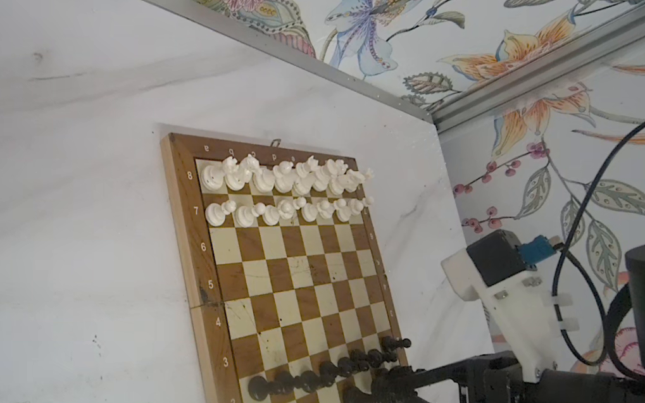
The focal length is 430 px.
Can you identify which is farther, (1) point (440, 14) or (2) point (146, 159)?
(1) point (440, 14)

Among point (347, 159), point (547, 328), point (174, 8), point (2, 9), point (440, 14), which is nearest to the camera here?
point (2, 9)

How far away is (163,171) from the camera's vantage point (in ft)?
0.990

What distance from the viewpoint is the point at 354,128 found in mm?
541

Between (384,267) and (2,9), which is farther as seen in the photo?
(384,267)

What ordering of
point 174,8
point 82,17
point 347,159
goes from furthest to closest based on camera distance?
point 347,159 → point 174,8 → point 82,17

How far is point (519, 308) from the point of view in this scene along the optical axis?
32.0 cm

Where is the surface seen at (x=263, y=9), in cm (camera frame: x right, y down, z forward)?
(-6.7, -19.0, 47.1)

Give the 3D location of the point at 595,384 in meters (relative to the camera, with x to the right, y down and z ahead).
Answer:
(0.153, 0.102, 0.291)

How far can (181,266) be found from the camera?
0.288 m

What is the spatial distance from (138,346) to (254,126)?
22.2 centimetres

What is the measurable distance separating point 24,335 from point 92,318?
1.57 inches

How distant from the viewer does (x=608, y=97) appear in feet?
2.294

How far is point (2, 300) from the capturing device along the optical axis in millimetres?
190

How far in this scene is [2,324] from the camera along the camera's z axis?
0.611 feet

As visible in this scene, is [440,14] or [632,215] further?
[632,215]

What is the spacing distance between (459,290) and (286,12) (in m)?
0.329

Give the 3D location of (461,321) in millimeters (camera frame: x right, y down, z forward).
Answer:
(171, 147, 606)

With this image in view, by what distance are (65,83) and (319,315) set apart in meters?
0.257

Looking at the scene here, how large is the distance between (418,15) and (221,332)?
1.489ft

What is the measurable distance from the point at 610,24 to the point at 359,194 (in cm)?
42.8

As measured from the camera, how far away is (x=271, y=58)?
0.456 metres

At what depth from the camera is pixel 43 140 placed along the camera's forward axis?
0.236m
